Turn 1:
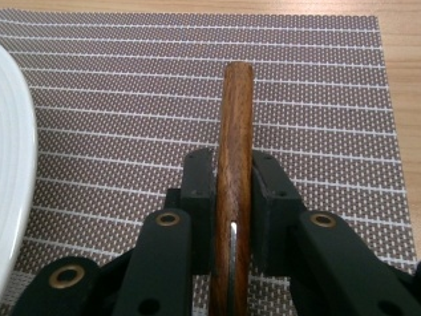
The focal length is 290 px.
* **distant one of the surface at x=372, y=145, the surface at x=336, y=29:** The surface at x=336, y=29.
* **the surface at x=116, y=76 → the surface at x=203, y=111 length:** 5 cm.
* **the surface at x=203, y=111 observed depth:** 13 cm.
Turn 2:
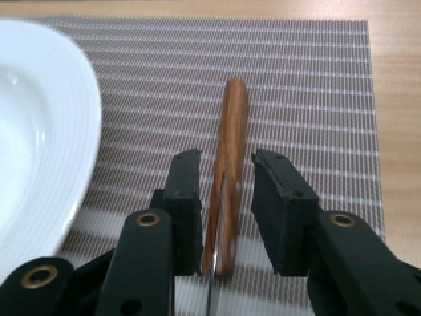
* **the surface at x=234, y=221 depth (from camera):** 10 cm.
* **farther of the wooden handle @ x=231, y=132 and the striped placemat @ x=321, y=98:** The striped placemat.
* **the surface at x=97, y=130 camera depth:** 12 cm.
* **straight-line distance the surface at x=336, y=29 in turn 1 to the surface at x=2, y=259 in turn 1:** 17 cm.
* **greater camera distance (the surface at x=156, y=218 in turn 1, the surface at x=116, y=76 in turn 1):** The surface at x=116, y=76 in turn 1.
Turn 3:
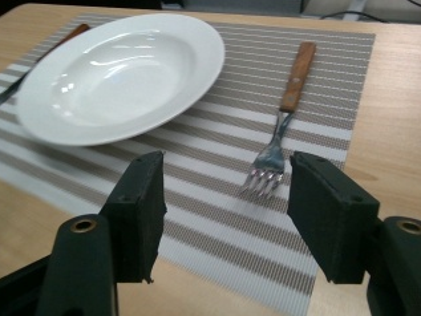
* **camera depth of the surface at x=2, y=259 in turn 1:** 7 cm.
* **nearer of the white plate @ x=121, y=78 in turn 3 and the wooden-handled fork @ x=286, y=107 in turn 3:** The wooden-handled fork.
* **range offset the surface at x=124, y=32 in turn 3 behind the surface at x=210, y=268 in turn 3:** 16 cm.
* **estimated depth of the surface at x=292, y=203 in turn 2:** 7 cm.
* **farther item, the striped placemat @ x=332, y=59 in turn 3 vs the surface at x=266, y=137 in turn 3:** The striped placemat @ x=332, y=59 in turn 3.
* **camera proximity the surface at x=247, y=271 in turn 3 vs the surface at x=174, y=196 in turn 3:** The surface at x=247, y=271 in turn 3.
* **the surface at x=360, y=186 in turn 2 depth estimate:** 13 cm.
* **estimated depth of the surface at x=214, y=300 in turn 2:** 11 cm.
